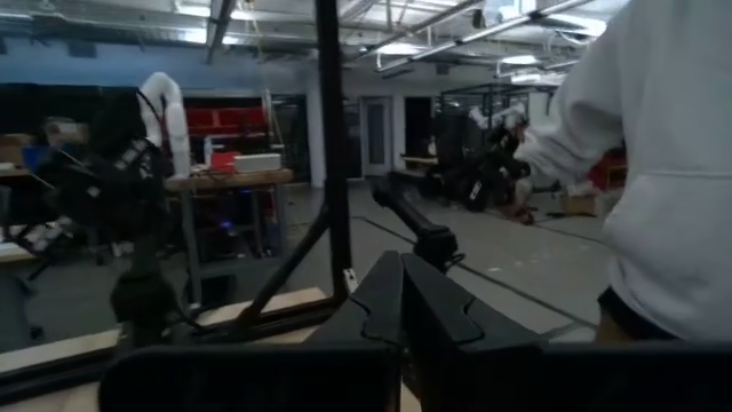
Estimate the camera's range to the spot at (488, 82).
5.874 m

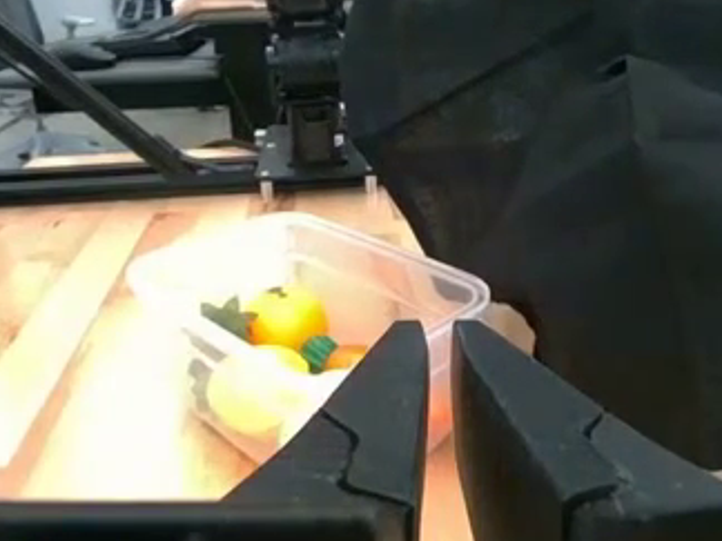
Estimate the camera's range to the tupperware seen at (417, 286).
0.374 m

